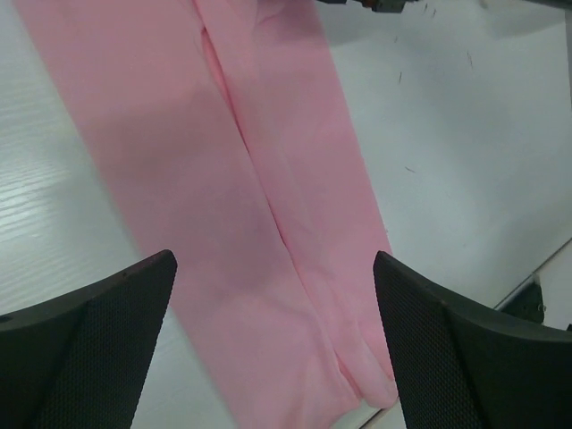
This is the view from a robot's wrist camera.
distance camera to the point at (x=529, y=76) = 47.7 cm
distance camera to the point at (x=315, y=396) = 34.6 cm
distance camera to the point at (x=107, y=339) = 9.4 cm
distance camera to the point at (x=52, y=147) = 22.0 cm
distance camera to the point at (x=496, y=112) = 44.9 cm
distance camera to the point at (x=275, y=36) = 28.4 cm
